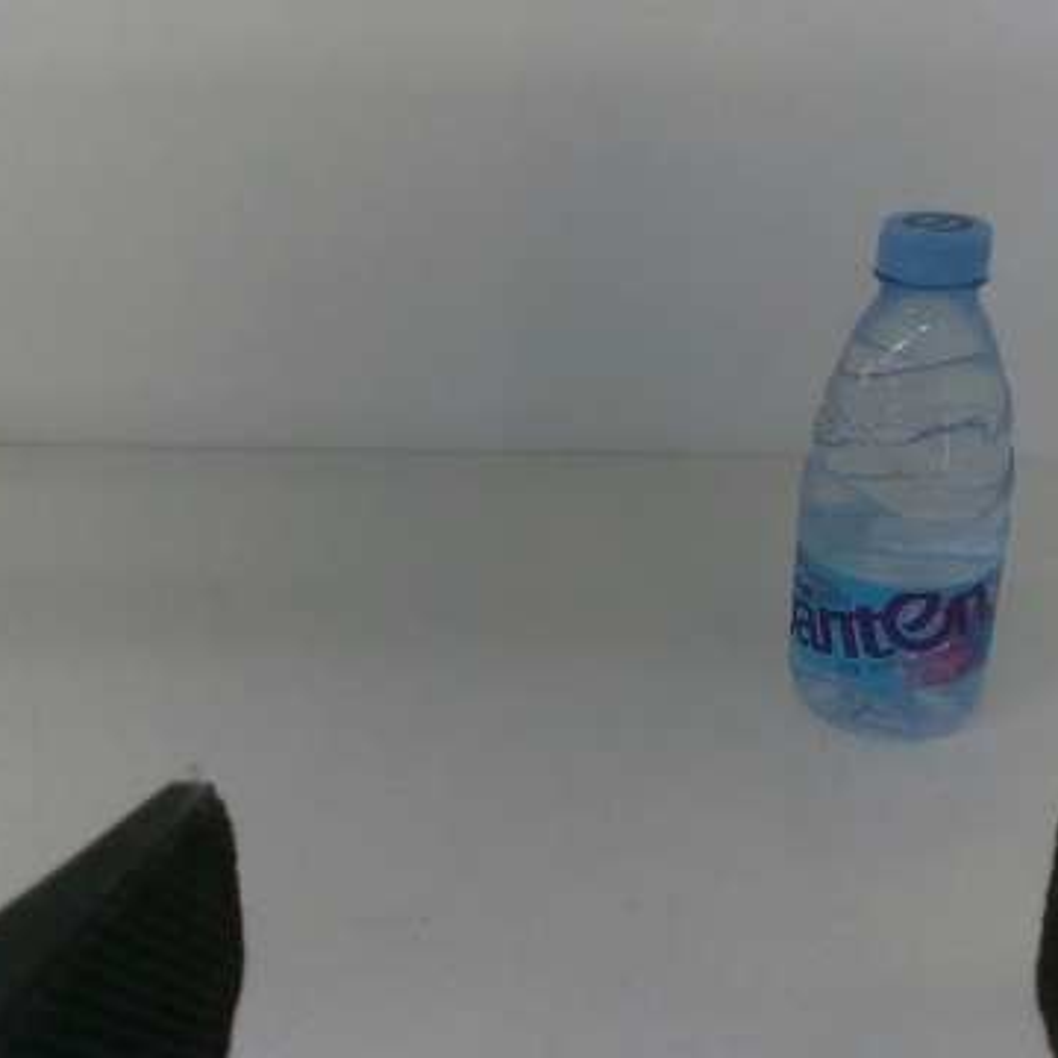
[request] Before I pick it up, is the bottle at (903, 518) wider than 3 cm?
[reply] Yes.
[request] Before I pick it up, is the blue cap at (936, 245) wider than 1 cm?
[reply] Yes.
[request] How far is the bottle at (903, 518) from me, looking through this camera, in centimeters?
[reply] 40.7 cm.
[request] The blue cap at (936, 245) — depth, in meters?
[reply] 0.378 m.
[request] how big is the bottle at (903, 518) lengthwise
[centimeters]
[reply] 16.8 cm.
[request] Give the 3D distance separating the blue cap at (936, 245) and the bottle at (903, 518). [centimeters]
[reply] 8.3 cm.
